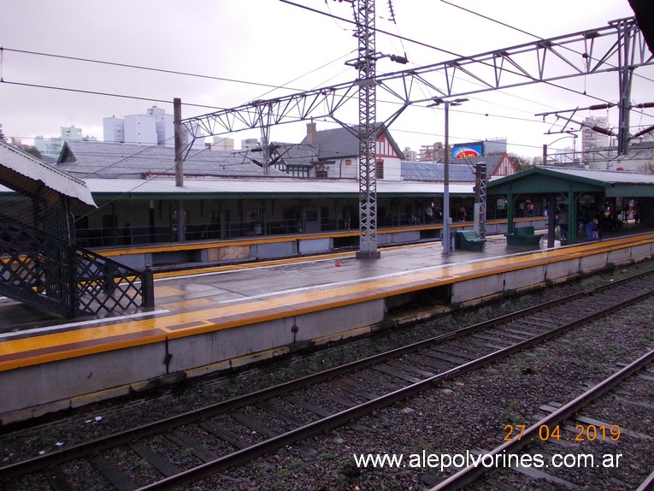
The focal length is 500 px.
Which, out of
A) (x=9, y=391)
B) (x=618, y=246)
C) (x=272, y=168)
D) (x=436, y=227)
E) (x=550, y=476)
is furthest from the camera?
(x=272, y=168)

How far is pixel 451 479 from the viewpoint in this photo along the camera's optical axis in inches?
188

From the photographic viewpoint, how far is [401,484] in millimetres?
4930

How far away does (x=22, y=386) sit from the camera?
20.1 feet

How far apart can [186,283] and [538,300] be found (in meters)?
9.71

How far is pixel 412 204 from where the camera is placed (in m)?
33.3

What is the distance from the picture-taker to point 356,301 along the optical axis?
981 cm

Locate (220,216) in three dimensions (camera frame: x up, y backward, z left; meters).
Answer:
(1.31, -23.03, 4.89)

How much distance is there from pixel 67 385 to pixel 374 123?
1224 centimetres

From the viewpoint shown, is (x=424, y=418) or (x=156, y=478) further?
(x=424, y=418)

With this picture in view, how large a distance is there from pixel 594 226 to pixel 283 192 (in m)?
13.5

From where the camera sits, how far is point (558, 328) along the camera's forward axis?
10.4m

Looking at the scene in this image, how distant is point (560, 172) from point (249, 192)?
502 inches

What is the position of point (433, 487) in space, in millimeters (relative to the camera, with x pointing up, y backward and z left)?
(-2339, -4876, -1027)

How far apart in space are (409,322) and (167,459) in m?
6.62

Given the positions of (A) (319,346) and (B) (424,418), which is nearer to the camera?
(B) (424,418)

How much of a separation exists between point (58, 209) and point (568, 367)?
30.9 feet

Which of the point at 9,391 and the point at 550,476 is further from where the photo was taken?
the point at 9,391

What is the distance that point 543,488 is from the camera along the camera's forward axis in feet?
16.0

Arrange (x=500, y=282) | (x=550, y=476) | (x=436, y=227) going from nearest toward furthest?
(x=550, y=476) < (x=500, y=282) < (x=436, y=227)

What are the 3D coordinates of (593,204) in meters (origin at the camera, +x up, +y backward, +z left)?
(2.03, -24.64, -13.05)

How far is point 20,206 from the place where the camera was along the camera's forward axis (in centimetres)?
1649

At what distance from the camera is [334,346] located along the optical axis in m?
9.58
